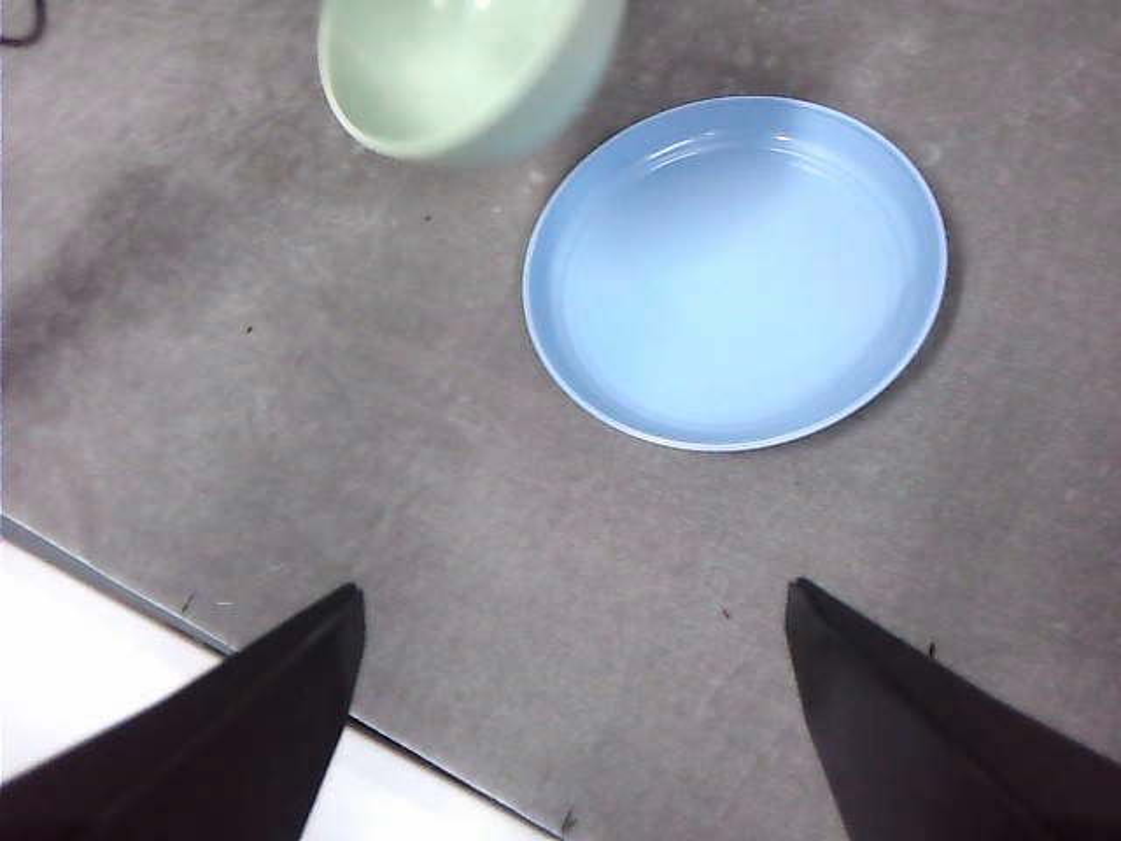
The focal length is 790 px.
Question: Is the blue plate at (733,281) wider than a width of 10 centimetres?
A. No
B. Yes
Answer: B

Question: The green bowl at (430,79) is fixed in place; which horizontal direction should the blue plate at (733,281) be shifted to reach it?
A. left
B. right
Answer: A

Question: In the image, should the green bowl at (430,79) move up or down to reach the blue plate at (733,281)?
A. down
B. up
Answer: A

